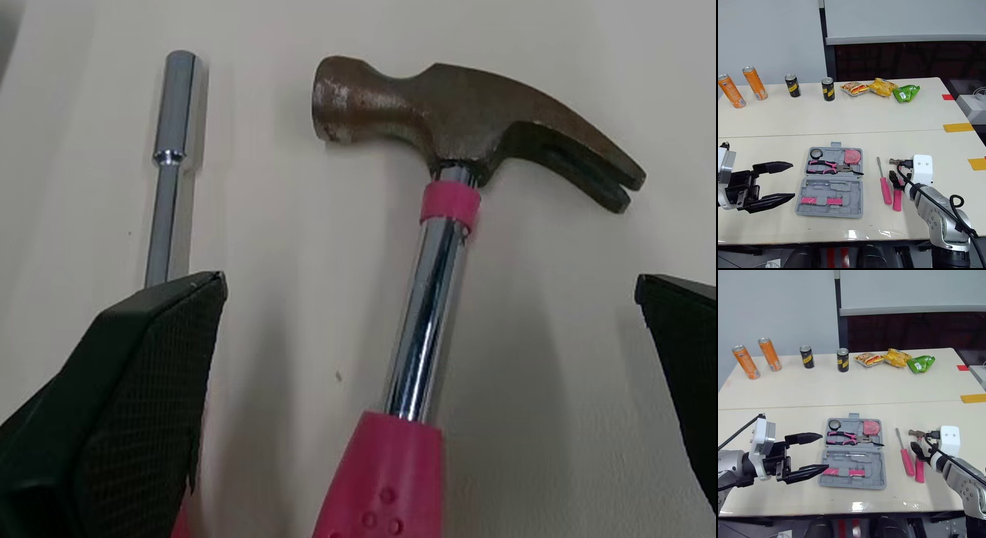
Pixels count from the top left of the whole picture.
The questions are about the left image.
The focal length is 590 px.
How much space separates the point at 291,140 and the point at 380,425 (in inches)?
2.98

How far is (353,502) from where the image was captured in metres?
0.104

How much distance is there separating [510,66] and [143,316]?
0.370 feet

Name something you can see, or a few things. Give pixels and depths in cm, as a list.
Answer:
- hammer (474,134): 12.7 cm

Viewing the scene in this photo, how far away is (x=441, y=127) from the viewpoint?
0.129 m

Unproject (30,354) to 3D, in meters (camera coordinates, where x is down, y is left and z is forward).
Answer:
(0.019, 0.073, 0.137)

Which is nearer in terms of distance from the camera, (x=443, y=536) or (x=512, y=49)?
(x=443, y=536)

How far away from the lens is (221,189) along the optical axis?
14.7 cm

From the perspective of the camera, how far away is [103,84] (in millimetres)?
164

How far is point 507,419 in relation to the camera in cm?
11.7

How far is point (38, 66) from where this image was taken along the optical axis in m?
0.169

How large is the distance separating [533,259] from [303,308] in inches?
2.02

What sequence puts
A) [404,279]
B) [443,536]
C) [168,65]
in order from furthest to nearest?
[168,65] > [404,279] > [443,536]

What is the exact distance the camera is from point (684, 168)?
0.425ft

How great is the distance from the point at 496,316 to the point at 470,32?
7.8cm

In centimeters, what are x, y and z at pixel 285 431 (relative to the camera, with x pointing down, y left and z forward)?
(3.2, 1.5, 12.3)

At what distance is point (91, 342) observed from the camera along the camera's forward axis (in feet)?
0.236

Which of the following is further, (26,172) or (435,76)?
(26,172)
